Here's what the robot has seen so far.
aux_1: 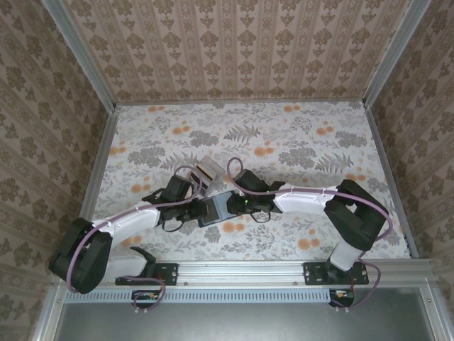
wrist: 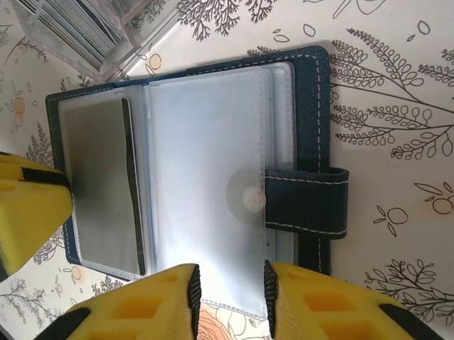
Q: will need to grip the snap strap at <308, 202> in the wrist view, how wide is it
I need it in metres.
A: A gripper closing on the snap strap at <308, 202> in the wrist view needs an opening of about 0.026m.
